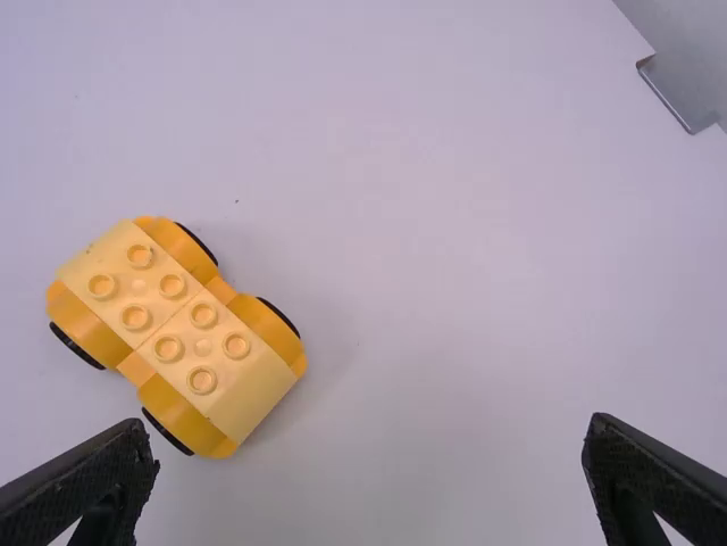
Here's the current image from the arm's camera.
[request] The surface at column 28, row 397 is less than 7 centimeters from camera, true?
(A) No (B) Yes
[reply] A
[request] quick q: the surface at column 118, row 142 under 10 centimeters from the cam?
(A) No (B) Yes
[reply] A
[request] Report the depth value at the surface at column 117, row 82.
(A) 22.4 centimeters (B) 15.4 centimeters (C) 32.5 centimeters
[reply] A
[request] Estimate the camera's range to the surface at column 41, row 246.
(A) 12.2 centimeters (B) 5.0 centimeters (C) 19.1 centimeters (D) 7.8 centimeters
[reply] C
[request] I want to know how far the surface at column 2, row 143 is from the camera.
(A) 75.0 centimeters (B) 38.9 centimeters (C) 20.2 centimeters (D) 144.5 centimeters
[reply] C
[request] Who's closer to the camera, the surface at column 417, row 38 or the surface at column 151, row 212?
(A) the surface at column 151, row 212 (B) the surface at column 417, row 38
[reply] A
[request] What is the Euclidean distance between the surface at column 151, row 212 and the surface at column 117, row 82?
(A) 4.7 centimeters (B) 2.9 centimeters (C) 12.1 centimeters (D) 7.6 centimeters
[reply] D
